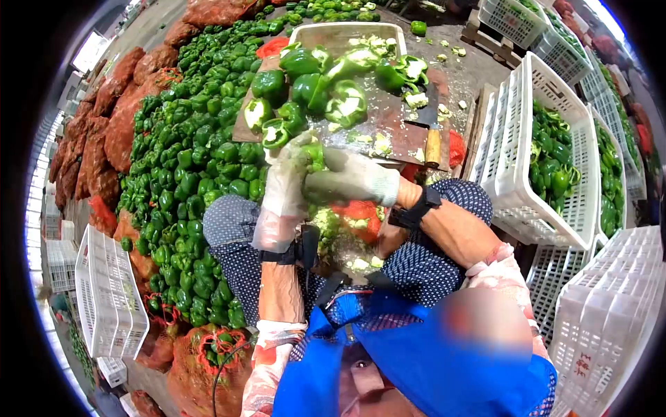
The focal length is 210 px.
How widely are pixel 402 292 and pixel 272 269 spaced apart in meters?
0.227

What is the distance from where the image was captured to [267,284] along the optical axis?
0.297 meters

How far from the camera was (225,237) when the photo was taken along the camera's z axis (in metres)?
0.340

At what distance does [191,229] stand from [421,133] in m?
0.829

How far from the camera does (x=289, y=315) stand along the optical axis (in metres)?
0.297

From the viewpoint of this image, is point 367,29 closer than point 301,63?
No

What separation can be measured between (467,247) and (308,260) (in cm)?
24.4

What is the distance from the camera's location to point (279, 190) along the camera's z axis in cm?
28.0

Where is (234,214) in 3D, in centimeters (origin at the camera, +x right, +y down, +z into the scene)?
(-17.2, 0.9, 34.7)

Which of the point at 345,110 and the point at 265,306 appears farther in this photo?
the point at 345,110

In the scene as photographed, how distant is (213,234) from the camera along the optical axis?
33.7 cm

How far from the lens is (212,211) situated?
1.110 feet

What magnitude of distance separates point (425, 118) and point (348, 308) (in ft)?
1.385

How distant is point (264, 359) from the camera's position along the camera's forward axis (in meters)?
0.248

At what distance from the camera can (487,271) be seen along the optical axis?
22.6 centimetres

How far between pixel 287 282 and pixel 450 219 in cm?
25.0

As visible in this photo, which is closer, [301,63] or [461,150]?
[301,63]

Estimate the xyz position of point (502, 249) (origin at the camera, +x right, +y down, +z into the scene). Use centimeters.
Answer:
(23.3, 5.5, 22.3)

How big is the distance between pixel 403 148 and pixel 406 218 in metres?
0.212

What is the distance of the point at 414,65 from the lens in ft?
1.330

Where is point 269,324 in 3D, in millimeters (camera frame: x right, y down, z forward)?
(-100, 175, 282)

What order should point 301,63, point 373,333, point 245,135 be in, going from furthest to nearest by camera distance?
1. point 245,135
2. point 301,63
3. point 373,333

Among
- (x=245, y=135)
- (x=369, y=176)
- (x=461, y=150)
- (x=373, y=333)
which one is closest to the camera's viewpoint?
(x=373, y=333)
